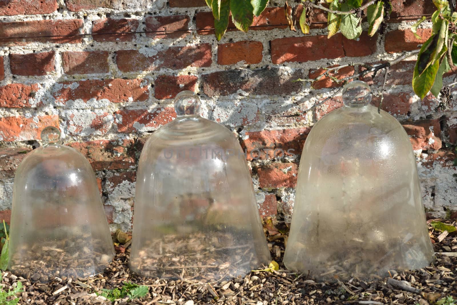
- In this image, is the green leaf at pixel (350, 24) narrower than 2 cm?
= no
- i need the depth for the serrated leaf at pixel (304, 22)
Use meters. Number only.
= 1.495
